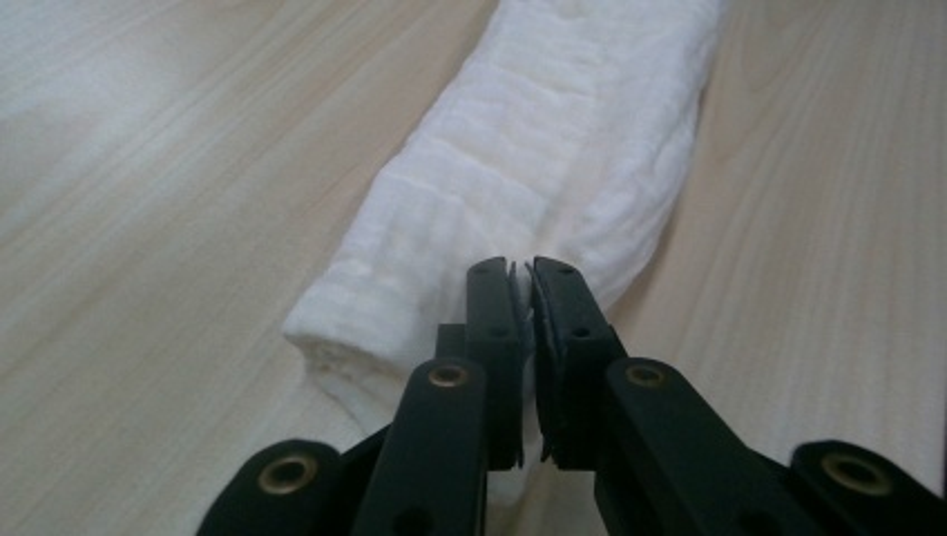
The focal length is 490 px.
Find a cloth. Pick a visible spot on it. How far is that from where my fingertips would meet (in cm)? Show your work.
Where the fingertips would meet: pixel (517, 295), depth ≈ 11.2 cm
Cloth: pixel (537, 168), depth ≈ 13.4 cm
Forward = object depth - fingertip depth = 13.4 - 11.2 = 2.2 cm
Right of the fingertips ≈ 0.7 cm
Down from the fingertips ≈ -3.4 cm
Total distance = sqrt(forward^2 + right^2 + down^2) = sqrt(2.2^2 + 0.7^2 + (-3.4)^2) = 4.1 cm
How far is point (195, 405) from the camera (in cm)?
10.7
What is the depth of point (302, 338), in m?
0.097
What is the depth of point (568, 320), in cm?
8.0
